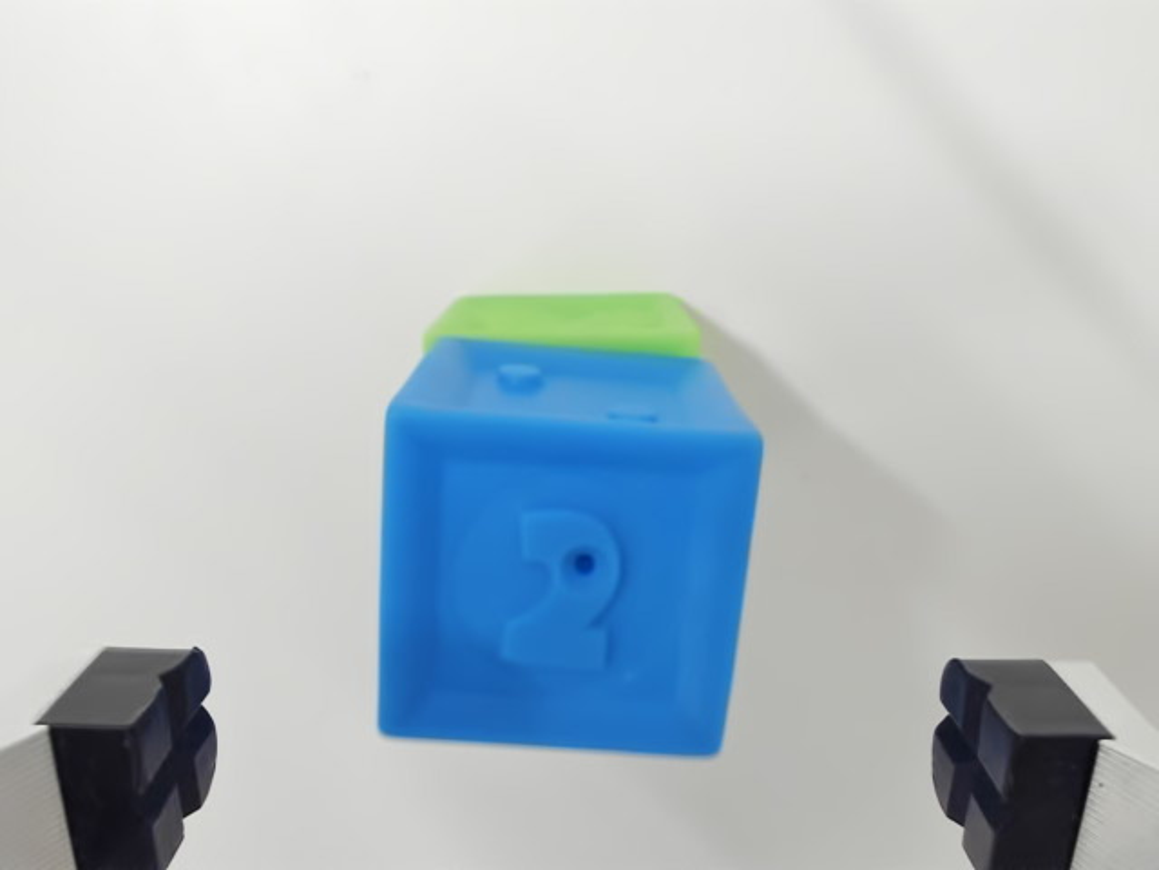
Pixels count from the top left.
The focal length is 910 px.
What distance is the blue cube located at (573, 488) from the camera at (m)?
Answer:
0.132
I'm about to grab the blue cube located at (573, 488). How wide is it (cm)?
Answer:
5.3
